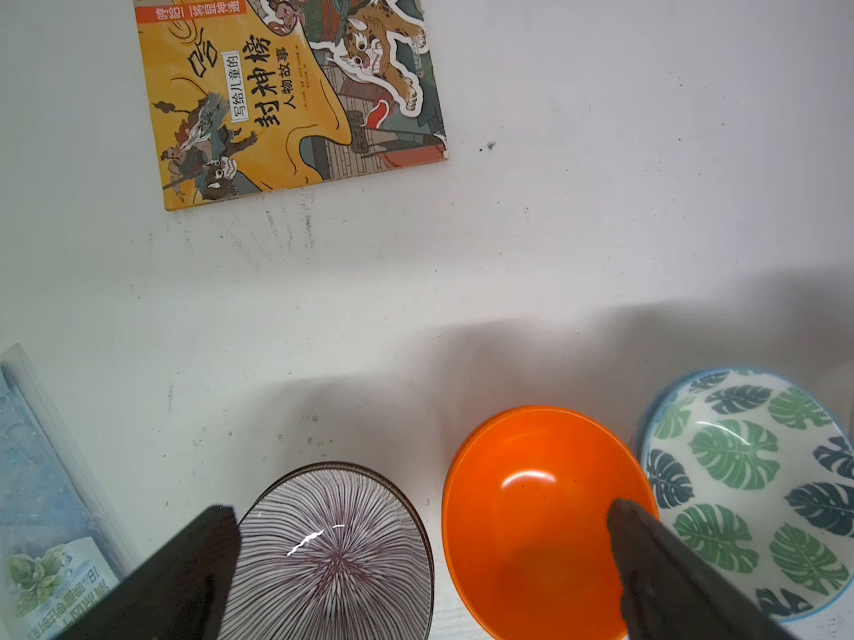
- What is the depth gap between the gripper fingertips and the picture book, along the approach direction only?
(A) 30.3 cm
(B) 2.9 cm
(C) 13.9 cm
(D) 6.4 cm
- (A) 30.3 cm
- Is moving up or moving down in the wrist cam view what aims the gripper at the picture book?
(A) up
(B) down
- (A) up
- From the fingertips, how far forward (along the gripper axis) is the floral bowl at x=749, y=461?
(A) 11.7 cm
(B) 19.4 cm
- (A) 11.7 cm
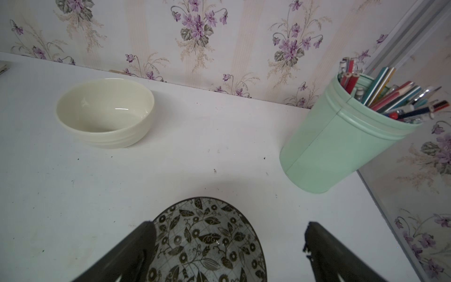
- What is the depth gap between the gripper fingertips and the pencil cup, along the approach direction only?
(A) 11.1 cm
(B) 16.1 cm
- (A) 11.1 cm
- Is moving up or moving down in the wrist cam view what aims the gripper at the floral bowl at x=207, y=245?
(A) down
(B) up
- (A) down
- From the fingertips, how far forward (along the gripper axis) is the cream-white bowl at x=104, y=110?
(A) 19.9 cm
(B) 9.5 cm
- (A) 19.9 cm
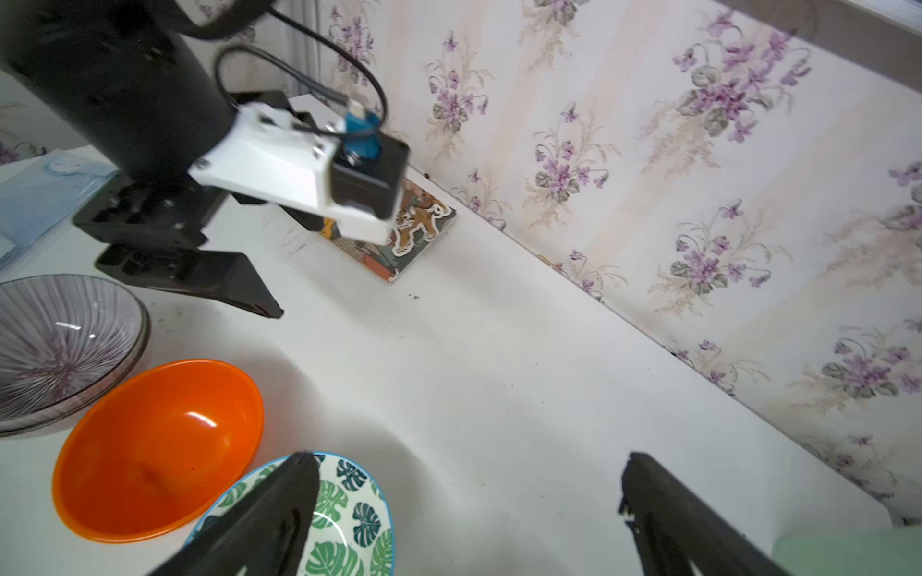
- What is the depth gap between the gripper fingertips and the orange bowl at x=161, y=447, along the approach direction only?
(A) 7.3 cm
(B) 3.5 cm
(C) 5.1 cm
(D) 10.7 cm
- (D) 10.7 cm
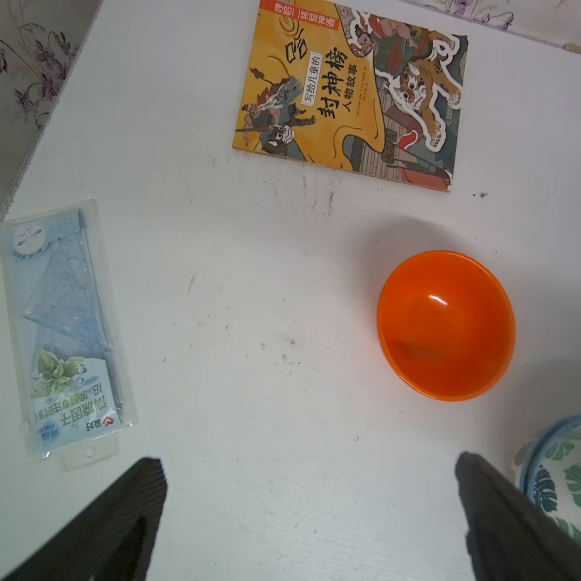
- What is the depth gap between the gripper fingertips and the book, along the approach direction only?
(A) 34.2 cm
(B) 67.7 cm
- (A) 34.2 cm
